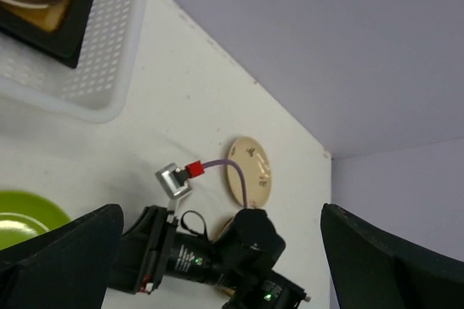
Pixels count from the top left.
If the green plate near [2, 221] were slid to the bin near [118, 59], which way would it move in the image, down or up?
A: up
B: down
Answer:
A
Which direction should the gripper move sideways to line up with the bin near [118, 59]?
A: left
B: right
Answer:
A
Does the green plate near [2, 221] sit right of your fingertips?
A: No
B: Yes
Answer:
A
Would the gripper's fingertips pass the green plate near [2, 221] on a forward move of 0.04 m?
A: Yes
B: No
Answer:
B
